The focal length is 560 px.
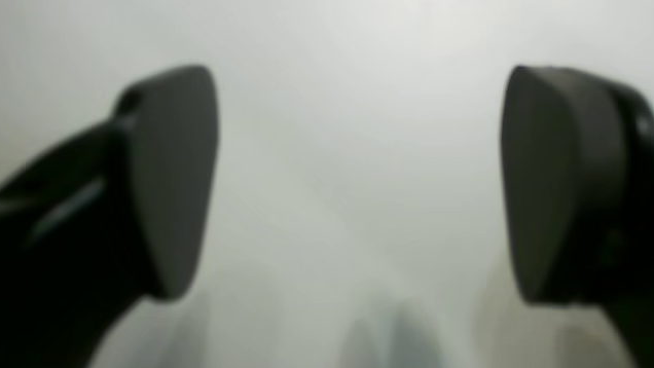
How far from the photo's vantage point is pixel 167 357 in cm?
18.4

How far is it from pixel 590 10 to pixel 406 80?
0.241ft

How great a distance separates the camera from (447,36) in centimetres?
19.5

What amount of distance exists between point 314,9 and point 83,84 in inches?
3.35

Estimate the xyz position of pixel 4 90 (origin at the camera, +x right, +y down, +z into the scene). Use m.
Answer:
(-0.112, -0.033, 0.200)

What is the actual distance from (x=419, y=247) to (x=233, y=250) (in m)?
0.06

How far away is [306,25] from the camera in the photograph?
199mm

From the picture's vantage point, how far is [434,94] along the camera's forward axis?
192 mm

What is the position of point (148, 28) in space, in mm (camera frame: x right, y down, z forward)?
(-64, -56, 201)

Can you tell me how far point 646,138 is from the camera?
71 millimetres

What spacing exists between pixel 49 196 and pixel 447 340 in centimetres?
14.2

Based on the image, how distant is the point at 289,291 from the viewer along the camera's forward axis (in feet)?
0.61

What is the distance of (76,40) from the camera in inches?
7.95

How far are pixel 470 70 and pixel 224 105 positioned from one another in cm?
8.7

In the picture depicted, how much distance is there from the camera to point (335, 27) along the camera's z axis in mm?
198

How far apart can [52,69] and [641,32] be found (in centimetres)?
21.1

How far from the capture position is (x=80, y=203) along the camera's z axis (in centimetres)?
6.7

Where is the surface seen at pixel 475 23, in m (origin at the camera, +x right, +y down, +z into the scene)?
(0.054, -0.058, 0.196)
